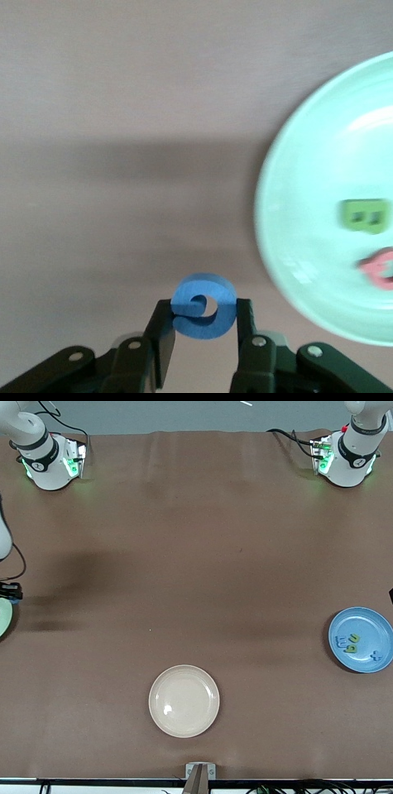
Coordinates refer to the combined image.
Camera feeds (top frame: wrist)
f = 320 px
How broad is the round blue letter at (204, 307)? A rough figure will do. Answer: 3 cm.
